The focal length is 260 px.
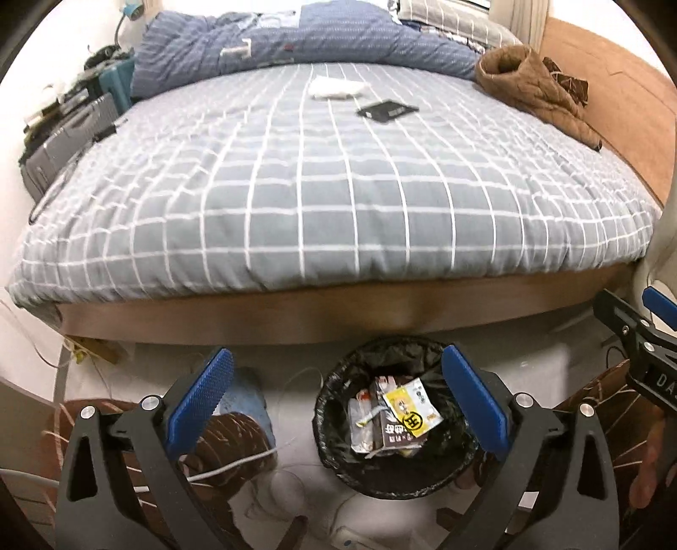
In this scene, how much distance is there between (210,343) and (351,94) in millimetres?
531

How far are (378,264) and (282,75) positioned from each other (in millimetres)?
766

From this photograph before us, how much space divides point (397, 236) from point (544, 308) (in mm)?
445

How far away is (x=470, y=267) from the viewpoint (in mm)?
245

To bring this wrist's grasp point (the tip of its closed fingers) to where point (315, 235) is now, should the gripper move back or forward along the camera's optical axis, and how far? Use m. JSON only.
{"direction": "forward", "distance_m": 0.096}

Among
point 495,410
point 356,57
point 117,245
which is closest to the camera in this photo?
point 495,410

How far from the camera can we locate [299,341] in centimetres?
41.8

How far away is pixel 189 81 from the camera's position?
69.4cm

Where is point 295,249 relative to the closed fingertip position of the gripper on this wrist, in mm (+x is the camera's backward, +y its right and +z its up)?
(-95, -35, 60)

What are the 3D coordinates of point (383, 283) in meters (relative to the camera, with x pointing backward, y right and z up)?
(-0.286, 0.052, -0.006)

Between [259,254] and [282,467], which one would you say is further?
[282,467]

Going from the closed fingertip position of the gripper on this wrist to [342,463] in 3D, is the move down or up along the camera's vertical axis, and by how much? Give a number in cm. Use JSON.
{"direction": "down", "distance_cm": 24.8}

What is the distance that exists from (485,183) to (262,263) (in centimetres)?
25.0

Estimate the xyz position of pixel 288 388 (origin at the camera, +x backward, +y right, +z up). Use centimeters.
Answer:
(-61.8, -12.2, -28.2)

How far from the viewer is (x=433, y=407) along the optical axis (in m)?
0.454

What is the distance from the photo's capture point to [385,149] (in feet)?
0.911

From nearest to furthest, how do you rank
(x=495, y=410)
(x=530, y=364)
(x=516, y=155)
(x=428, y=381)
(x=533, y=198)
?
1. (x=495, y=410)
2. (x=533, y=198)
3. (x=516, y=155)
4. (x=428, y=381)
5. (x=530, y=364)

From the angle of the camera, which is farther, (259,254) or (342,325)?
(342,325)

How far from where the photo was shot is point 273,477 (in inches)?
19.14

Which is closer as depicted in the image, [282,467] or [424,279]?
[424,279]

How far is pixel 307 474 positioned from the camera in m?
0.493

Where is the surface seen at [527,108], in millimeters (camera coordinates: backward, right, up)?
(-515, 597, 532)

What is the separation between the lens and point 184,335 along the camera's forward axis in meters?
0.382

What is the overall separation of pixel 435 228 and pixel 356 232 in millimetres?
76

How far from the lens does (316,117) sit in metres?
0.350

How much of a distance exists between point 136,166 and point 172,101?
1.745 feet

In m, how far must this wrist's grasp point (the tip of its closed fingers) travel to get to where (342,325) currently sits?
0.246
